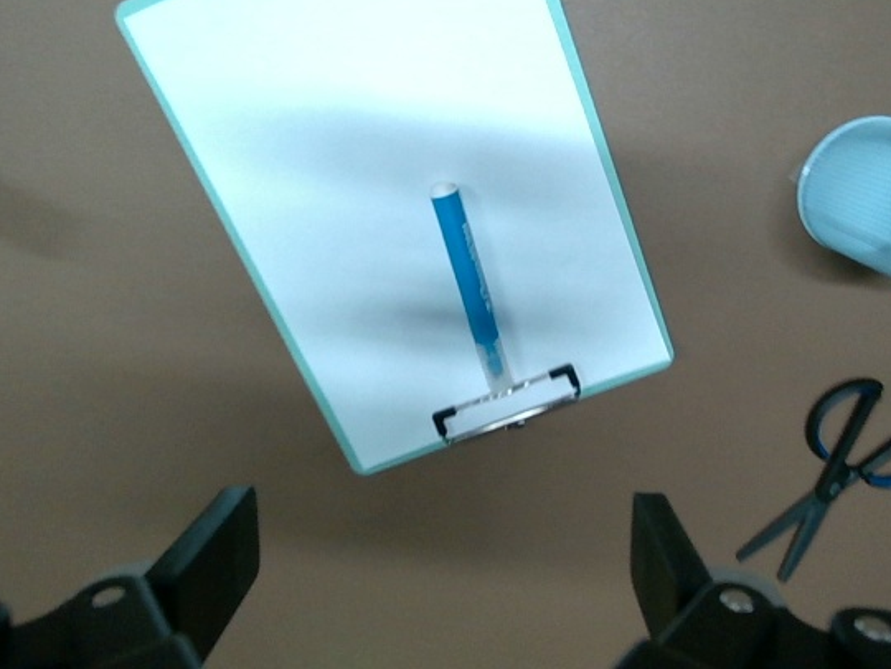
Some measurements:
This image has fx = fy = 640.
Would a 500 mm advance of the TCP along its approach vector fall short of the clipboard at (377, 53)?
No.
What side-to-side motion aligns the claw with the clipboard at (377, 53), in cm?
left by 5.0
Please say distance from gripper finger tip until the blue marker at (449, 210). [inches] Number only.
8.6
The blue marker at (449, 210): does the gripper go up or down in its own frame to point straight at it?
up
